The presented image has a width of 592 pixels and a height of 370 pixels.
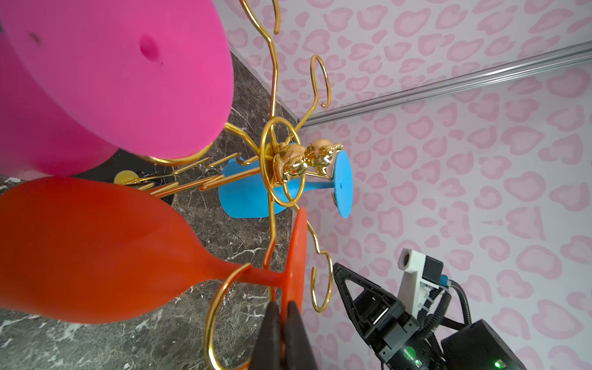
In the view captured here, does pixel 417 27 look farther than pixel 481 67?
No

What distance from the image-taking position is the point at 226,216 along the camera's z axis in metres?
0.505

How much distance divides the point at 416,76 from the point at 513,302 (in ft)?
1.968

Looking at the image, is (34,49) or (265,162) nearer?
(34,49)

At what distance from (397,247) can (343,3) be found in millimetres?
617

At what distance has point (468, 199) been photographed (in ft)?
2.117

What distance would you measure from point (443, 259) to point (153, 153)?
0.751 metres

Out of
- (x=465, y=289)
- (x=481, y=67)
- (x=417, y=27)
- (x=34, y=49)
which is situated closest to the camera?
(x=34, y=49)

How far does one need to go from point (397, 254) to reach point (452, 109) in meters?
0.442

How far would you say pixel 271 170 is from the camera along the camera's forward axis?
171mm

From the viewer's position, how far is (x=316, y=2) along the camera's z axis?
49.4 cm

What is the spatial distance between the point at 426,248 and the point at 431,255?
0.020 metres

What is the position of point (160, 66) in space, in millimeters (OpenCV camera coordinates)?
(-51, -41, 80)

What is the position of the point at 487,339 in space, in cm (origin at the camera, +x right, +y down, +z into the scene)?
(22.6, 17.2, 28.0)

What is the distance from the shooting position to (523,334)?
546mm

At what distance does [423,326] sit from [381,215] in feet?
1.486

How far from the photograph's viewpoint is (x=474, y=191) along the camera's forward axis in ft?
2.108

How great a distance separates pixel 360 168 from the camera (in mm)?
799

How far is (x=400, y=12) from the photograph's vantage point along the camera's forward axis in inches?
20.39

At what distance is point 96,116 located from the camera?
62 millimetres

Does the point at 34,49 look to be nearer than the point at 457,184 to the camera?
Yes

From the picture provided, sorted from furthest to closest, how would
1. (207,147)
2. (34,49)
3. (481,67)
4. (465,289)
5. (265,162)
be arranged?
(481,67), (465,289), (265,162), (207,147), (34,49)

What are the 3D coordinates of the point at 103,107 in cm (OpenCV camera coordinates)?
(-5.9, -2.2, 6.4)
